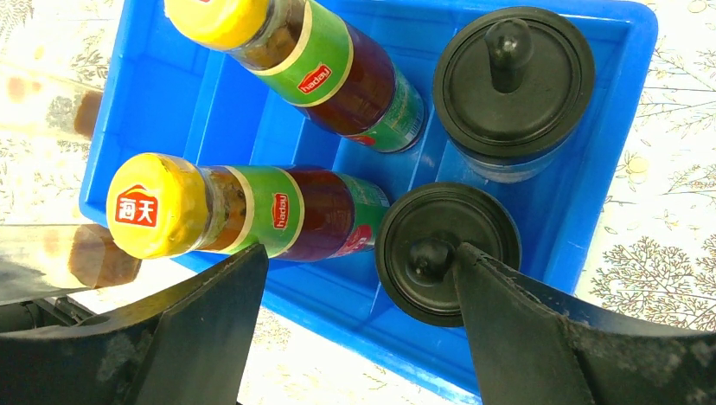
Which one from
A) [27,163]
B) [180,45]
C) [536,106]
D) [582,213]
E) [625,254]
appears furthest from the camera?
[27,163]

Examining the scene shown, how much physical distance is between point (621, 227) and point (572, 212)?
0.091 metres

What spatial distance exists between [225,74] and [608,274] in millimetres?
297

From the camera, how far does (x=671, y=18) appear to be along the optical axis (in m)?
0.222

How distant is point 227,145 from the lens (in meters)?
0.305

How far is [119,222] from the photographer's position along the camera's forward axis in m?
0.116

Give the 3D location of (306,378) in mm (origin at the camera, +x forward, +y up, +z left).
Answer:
(310, -147, 43)

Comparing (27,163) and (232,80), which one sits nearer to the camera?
(232,80)

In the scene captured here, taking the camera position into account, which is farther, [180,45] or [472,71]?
[180,45]

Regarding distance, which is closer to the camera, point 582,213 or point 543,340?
point 543,340

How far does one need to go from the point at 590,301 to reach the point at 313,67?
0.719 feet

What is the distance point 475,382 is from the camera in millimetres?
184

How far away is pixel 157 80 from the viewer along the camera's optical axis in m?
0.320

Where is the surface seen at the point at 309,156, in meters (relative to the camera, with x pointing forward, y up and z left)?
(0.268, 0.033, 0.035)

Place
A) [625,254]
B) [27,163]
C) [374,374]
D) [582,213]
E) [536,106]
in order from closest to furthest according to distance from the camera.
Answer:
[536,106], [582,213], [625,254], [374,374], [27,163]

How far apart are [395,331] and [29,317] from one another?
18.21 inches

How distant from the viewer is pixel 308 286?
0.827 ft

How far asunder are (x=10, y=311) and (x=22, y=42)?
34.5 cm

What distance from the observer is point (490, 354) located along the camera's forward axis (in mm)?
107

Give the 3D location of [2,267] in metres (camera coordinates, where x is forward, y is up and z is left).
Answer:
(0.291, -0.051, 0.278)

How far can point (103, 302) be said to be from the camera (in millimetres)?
413

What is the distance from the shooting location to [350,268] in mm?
290

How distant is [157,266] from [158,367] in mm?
354
